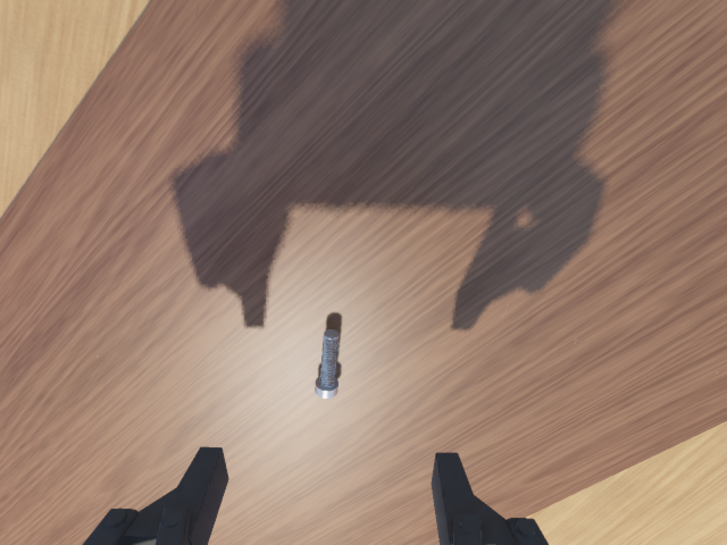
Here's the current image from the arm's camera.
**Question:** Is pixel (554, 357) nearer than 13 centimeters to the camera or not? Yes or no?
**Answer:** No.

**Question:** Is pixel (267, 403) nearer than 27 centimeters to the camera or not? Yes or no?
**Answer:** Yes.

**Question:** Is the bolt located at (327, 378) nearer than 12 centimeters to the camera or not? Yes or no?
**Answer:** No.

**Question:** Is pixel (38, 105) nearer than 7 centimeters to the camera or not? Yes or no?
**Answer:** No.

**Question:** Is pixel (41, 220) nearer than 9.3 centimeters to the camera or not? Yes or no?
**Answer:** No.

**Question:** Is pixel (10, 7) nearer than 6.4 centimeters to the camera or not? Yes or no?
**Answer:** No.

